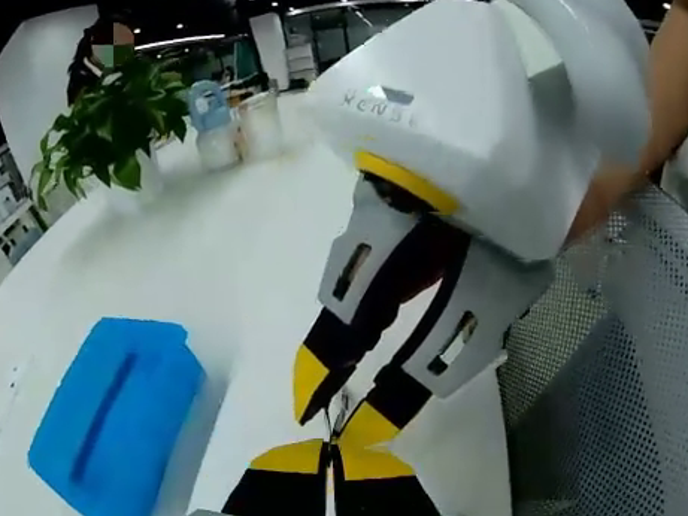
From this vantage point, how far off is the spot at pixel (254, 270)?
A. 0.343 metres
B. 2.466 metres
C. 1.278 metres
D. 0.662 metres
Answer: A. 0.343 metres
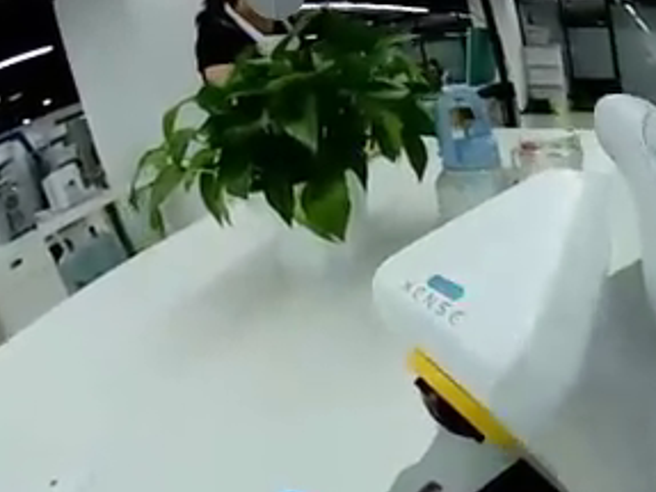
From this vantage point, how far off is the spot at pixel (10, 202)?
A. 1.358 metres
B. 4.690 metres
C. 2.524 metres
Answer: C. 2.524 metres
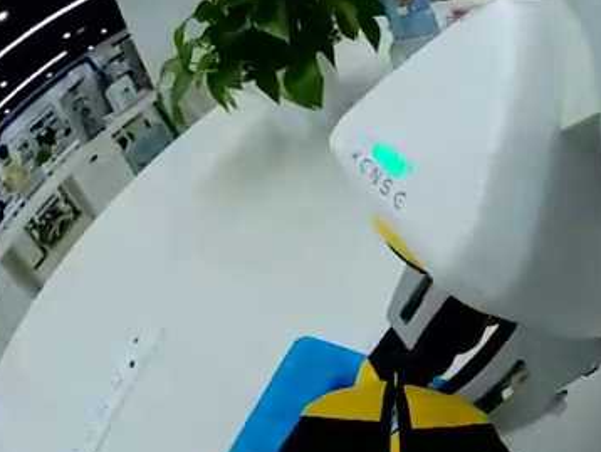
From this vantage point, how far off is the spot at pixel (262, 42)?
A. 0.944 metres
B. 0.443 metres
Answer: B. 0.443 metres
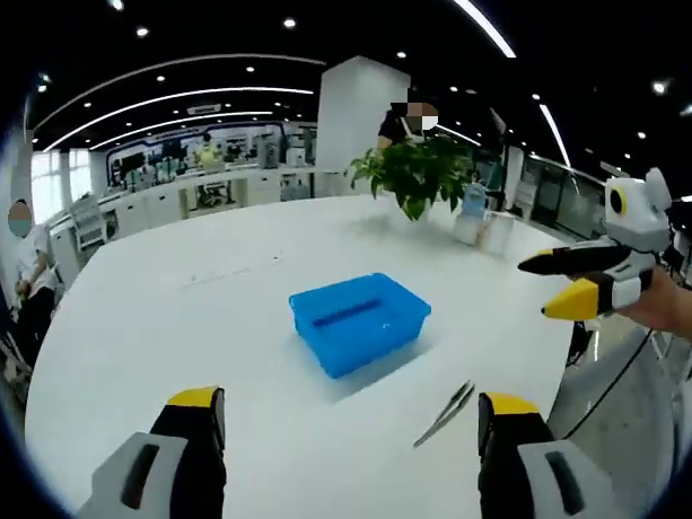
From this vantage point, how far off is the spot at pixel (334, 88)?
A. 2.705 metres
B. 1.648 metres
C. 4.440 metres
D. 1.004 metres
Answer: A. 2.705 metres
